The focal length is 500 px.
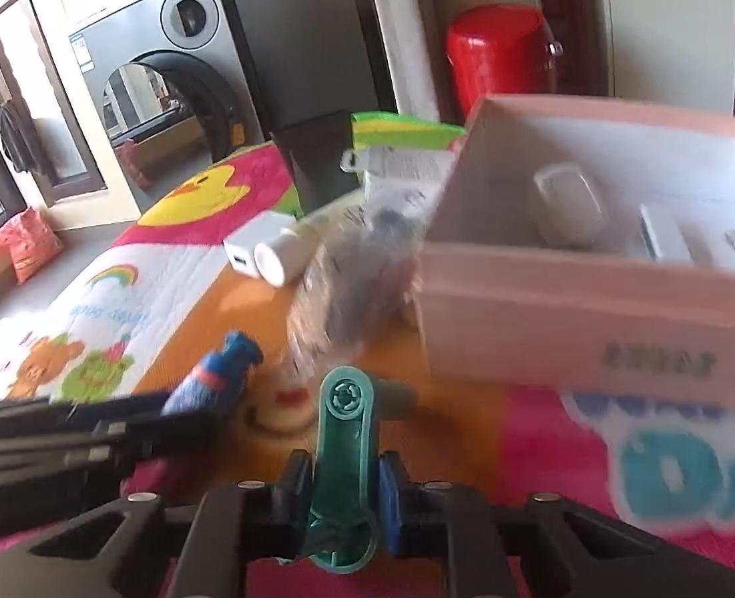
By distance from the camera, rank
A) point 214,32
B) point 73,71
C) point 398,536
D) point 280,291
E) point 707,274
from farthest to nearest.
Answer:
point 73,71, point 214,32, point 280,291, point 707,274, point 398,536

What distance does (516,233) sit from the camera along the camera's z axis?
0.300 meters

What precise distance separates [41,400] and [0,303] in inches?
79.30

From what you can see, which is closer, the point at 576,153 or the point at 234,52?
the point at 576,153

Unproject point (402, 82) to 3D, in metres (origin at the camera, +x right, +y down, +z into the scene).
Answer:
(0.090, -0.527, 1.129)

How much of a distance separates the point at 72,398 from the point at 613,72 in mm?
1627

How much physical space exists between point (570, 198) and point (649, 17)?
1.423 metres

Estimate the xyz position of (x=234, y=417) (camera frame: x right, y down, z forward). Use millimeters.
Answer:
(-63, 56, 224)

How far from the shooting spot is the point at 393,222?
0.277 meters

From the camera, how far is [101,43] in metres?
1.222

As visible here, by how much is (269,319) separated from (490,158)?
184 mm

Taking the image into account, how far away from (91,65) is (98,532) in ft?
5.471

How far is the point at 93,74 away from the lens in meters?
1.308

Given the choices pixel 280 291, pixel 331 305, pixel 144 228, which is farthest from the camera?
pixel 144 228

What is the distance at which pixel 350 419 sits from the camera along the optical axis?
0.424 feet

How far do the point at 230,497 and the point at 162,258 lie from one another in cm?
31.6

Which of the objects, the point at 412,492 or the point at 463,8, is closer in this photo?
the point at 412,492

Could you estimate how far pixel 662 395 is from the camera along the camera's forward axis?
176 mm

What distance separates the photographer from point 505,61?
0.986 metres

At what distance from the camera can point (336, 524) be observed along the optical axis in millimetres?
119

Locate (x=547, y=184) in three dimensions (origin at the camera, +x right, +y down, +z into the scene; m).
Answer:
(0.103, -0.066, 0.268)

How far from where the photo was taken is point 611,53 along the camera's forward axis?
1287mm

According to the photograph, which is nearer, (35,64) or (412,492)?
(412,492)
